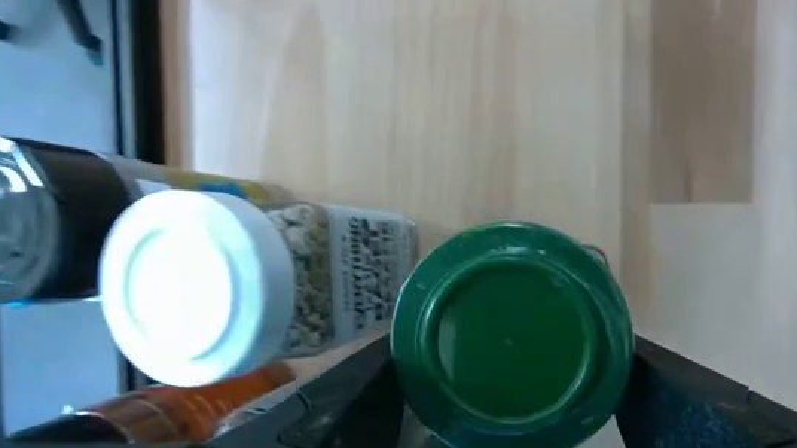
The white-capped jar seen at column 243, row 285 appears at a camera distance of 10 cm.
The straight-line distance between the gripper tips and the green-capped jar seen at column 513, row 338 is 3 cm.
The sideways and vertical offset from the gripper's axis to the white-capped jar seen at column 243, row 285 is 6 cm to the left and 2 cm up.
